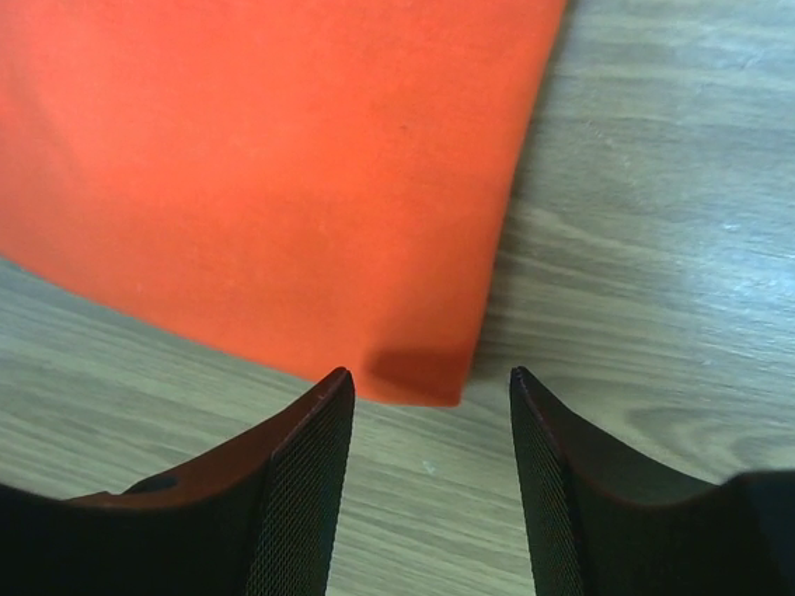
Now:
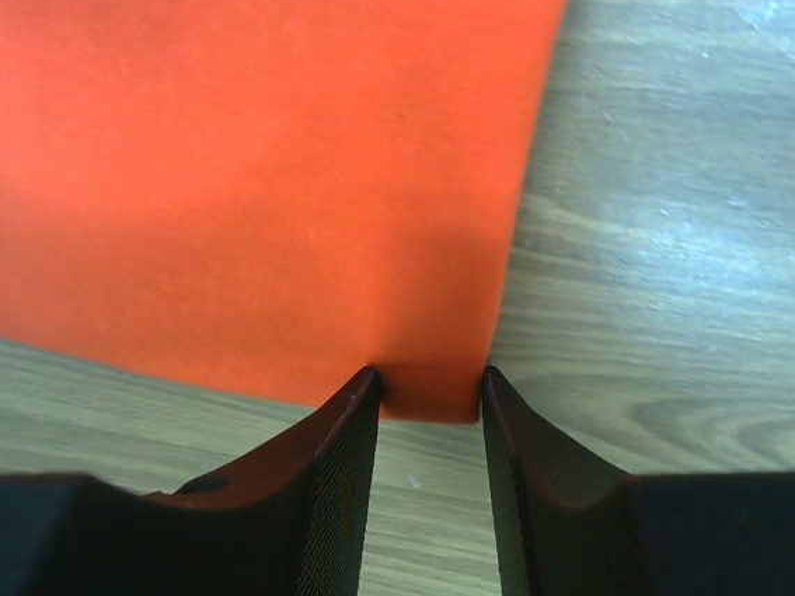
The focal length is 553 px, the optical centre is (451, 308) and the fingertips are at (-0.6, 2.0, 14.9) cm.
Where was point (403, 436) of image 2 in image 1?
[418, 423]
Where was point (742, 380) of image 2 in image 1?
[735, 394]
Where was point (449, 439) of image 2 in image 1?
[459, 429]
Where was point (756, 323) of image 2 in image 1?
[749, 340]
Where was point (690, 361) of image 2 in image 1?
[685, 372]
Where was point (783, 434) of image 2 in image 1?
[775, 449]
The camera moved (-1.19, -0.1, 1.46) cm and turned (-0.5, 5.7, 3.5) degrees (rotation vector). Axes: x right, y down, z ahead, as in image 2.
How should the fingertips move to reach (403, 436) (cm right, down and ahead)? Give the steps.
Same point in image 1: (418, 423)
Lens distortion: small
With the camera's turn undone = (418, 423) rotated by (0.5, -5.7, -3.5) degrees = (369, 423)
Shift in x = 369 − 403 = -34 px
Pixels from centre = 369 − 451 = -82 px
Depth = (focal length × move right − pixels from centre × move ahead) / shift = (553 × (-1.19) − (-82) × 1.46) / (-34) = (-658.07 − (-119.72)) / (-34) = -538.35 / (-34) = 15.8 cm
Right of the camera = (x − centre x) × depth / focal length = (403 − 451) × 15.8 / 553 = -1.4 cm
Down from the camera = (y − centre y) × depth / focal length = (436 − 308) × 15.8 / 553 = 3.7 cm
From the fingertips = (right, down, depth) − fingertips = (-1.4, 3.7, 15.8) − (-0.6, 2.0, 14.9) = (-0.8, 1.7, 0.9) cm
Between the fingers? maybe
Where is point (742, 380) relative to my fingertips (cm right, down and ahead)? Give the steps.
Same point in image 1: (735, 394)
Lens distortion: small
With the camera's turn undone = (735, 394) rotated by (0.5, -5.7, -3.5) degrees = (673, 370)
Shift in x = 673 − 742 = -69 px
Pixels from centre = 673 − 451 = 222 px
Depth = (focal length × move right − pixels from centre × move ahead) / shift = (553 × (-1.19) − 222 × 1.46) / (-69) = (-658.07 − 324.12) / (-69) = -982.19 / (-69) = 14.2 cm
Right of the camera = (x − centre x) × depth / focal length = (742 − 451) × 14.2 / 553 = 7.5 cm
Down from the camera = (y − centre y) × depth / focal length = (380 − 308) × 14.2 / 553 = 1.8 cm
From the fingertips = (right, down, depth) − fingertips = (7.5, 1.8, 14.2) − (-0.6, 2.0, 14.9) = (8.1, -0.2, -0.7) cm
Between the fingers? no
